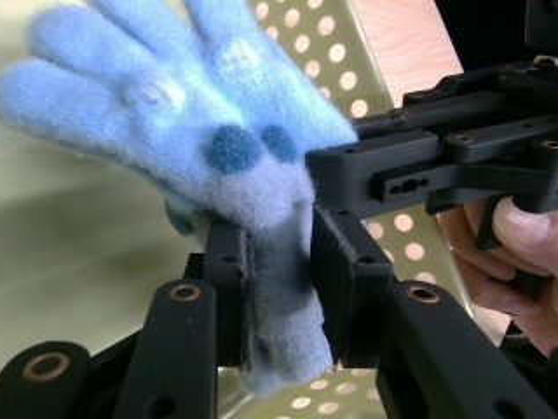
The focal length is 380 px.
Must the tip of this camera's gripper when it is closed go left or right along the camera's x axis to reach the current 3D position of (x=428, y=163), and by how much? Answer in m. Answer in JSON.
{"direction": "right", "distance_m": 0.046}

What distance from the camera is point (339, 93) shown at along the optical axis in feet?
0.639

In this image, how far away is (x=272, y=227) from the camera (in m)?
0.095

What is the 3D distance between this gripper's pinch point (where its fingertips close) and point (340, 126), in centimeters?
3.8

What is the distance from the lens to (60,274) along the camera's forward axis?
0.463ft

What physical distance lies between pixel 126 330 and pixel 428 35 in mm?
540

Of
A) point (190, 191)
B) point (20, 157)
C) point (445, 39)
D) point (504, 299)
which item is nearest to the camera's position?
point (190, 191)

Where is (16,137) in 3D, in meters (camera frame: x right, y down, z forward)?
(-0.104, -0.029, 0.141)

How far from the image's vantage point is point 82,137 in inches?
3.69

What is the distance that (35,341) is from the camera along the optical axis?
13.0 centimetres

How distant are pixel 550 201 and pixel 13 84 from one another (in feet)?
0.494

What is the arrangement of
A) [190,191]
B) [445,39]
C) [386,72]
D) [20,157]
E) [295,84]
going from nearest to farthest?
1. [190,191]
2. [295,84]
3. [20,157]
4. [386,72]
5. [445,39]

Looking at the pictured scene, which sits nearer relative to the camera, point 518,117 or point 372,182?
point 372,182

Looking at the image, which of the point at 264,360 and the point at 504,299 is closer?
the point at 264,360

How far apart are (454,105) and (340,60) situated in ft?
0.222

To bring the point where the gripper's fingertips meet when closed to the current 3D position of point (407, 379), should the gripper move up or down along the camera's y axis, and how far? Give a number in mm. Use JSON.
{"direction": "down", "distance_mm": 22}

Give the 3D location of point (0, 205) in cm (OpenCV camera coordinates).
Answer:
(-10.4, -0.2, 13.2)

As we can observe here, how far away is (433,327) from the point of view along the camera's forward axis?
59mm

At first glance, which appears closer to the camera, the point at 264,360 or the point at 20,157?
the point at 264,360

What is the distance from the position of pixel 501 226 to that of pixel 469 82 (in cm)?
6.2

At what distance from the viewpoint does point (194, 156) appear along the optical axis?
9.8cm

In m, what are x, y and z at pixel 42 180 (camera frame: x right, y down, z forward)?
(-0.095, -0.012, 0.144)

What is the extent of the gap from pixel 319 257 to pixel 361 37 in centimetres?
13.6

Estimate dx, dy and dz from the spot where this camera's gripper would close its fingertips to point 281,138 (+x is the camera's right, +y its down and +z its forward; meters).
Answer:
(0.000, -0.027, -0.006)

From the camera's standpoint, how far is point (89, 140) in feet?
0.309

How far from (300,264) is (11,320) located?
108 mm

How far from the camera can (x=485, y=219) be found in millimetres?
144
